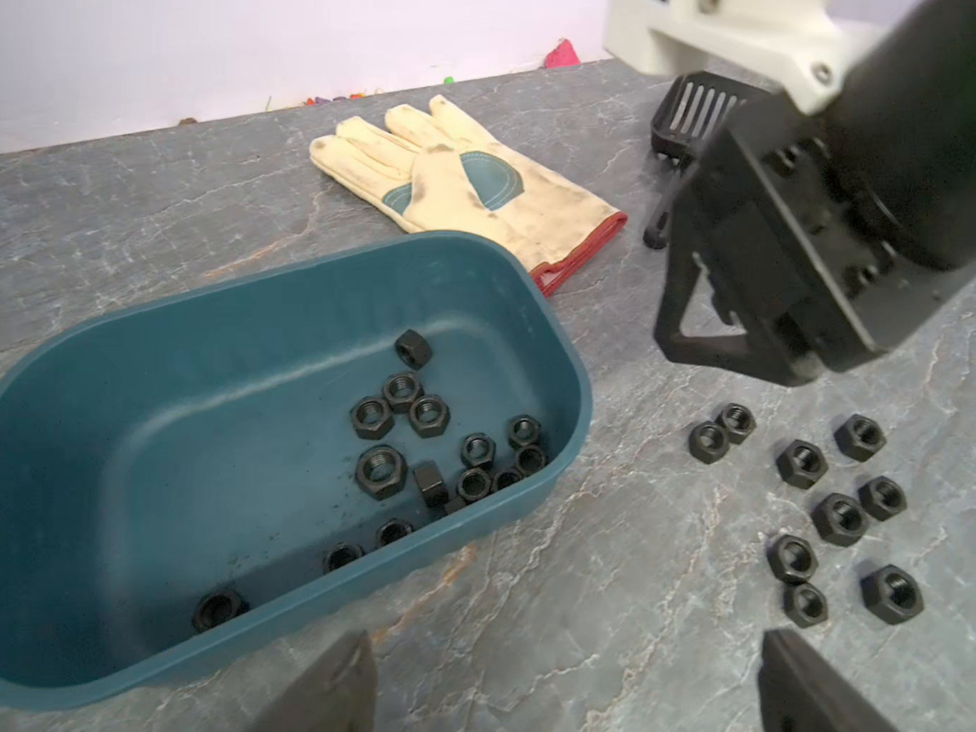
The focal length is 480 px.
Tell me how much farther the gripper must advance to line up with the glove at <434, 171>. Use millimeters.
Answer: 355 mm
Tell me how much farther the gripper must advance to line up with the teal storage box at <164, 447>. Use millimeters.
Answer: 156 mm
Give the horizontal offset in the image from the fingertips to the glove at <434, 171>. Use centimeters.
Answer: left by 10.1 cm
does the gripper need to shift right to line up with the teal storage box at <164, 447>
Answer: no
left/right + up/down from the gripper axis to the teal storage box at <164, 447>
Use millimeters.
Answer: left by 216 mm, then down by 59 mm
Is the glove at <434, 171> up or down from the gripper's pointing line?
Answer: up
